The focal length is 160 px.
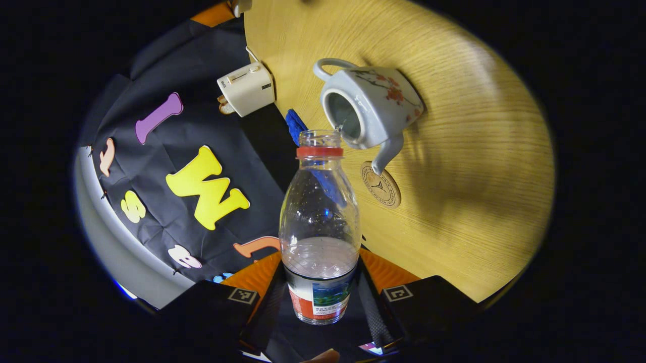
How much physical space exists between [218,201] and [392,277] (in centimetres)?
72.8

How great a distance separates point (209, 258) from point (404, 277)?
103.3 centimetres

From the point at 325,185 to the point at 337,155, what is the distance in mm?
23

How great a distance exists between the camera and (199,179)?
554mm

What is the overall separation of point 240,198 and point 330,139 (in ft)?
2.121

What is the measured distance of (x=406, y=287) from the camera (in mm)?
62

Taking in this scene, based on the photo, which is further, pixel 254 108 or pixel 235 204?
pixel 235 204

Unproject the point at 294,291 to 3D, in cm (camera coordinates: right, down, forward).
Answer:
(-2.2, 9.7, 9.8)

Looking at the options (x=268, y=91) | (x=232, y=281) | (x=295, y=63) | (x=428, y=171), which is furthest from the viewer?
(x=268, y=91)

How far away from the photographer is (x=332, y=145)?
0.097 meters

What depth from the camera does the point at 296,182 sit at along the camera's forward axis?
0.102 metres

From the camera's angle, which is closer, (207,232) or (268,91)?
(268,91)

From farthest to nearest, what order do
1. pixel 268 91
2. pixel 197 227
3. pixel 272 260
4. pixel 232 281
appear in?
pixel 197 227
pixel 268 91
pixel 272 260
pixel 232 281

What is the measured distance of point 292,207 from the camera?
98 mm

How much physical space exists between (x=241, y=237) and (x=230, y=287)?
29.37 inches

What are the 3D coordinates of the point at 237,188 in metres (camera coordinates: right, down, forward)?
(-0.359, 0.024, 0.611)

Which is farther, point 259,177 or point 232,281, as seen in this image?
point 259,177

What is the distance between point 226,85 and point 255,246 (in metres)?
0.792

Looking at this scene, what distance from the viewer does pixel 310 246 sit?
3.62 inches

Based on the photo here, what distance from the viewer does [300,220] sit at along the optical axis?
0.309ft

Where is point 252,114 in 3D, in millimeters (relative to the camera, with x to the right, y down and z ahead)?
(-289, -321, 558)

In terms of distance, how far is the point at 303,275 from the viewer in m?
0.091

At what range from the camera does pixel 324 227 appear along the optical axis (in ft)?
0.302
